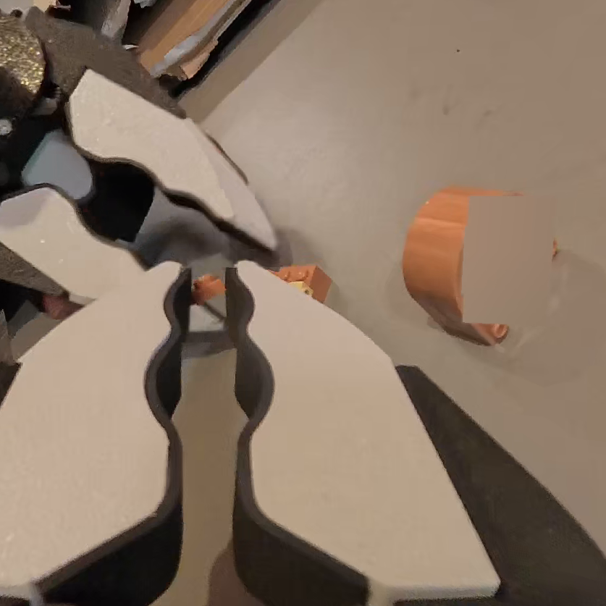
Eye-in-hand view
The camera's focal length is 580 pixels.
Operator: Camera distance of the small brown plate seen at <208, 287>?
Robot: 0.146 meters
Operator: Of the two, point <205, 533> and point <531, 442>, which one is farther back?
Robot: Point <205, 533>
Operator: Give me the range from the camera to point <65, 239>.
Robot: 0.195 meters
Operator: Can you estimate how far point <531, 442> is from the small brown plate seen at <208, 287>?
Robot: 0.083 meters
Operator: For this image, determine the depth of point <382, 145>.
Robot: 0.223 meters
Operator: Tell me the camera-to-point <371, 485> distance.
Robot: 0.077 meters
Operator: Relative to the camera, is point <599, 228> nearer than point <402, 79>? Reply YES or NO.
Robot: YES
